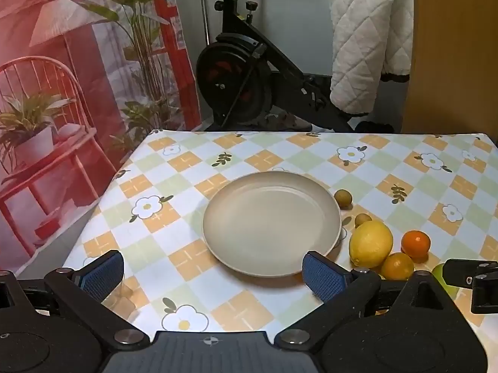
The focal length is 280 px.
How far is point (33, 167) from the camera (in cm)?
77.2
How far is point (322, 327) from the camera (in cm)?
6.2
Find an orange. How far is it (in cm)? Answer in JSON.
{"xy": [416, 244], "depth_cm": 29.0}
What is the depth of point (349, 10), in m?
0.669
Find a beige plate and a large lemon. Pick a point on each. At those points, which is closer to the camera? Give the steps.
Beige plate: at (261, 224), depth ≈ 40.3 cm
Large lemon: at (370, 245), depth ≈ 29.3 cm
Depths: 29.3 < 40.3
Answer: large lemon
